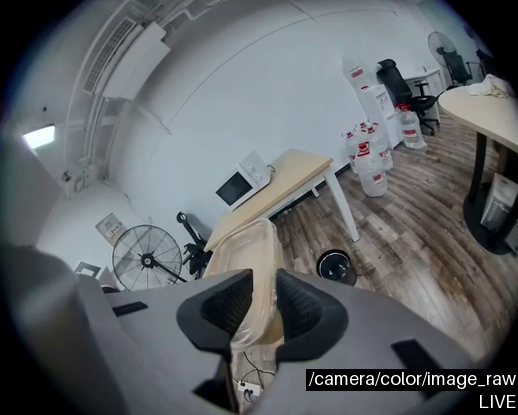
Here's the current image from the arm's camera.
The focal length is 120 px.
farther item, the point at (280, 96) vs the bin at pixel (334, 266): The point at (280, 96)
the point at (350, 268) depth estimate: 0.64 meters
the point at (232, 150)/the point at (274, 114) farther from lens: The point at (232, 150)
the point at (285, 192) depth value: 0.67 meters
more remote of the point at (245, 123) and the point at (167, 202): The point at (167, 202)
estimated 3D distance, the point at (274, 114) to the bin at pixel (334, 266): 1.82 meters
